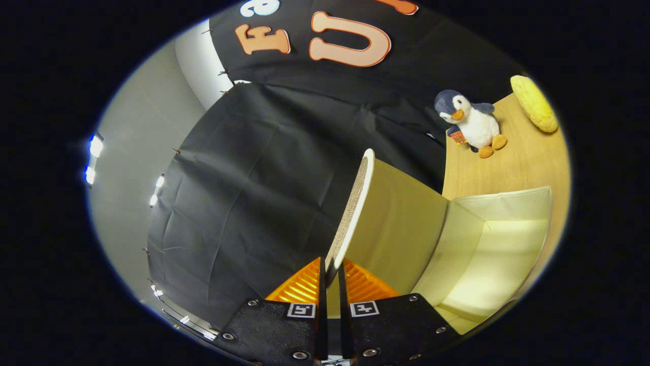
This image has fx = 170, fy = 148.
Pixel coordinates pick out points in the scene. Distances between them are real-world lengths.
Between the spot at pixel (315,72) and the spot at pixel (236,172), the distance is 750 mm.
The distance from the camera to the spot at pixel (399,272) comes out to 192 mm.
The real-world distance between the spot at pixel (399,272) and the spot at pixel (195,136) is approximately 1363 mm.
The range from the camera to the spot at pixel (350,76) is 619 mm.
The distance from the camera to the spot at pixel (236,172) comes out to 823 mm.
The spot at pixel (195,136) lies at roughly 844 mm from the camera.
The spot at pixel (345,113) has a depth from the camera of 832 mm.
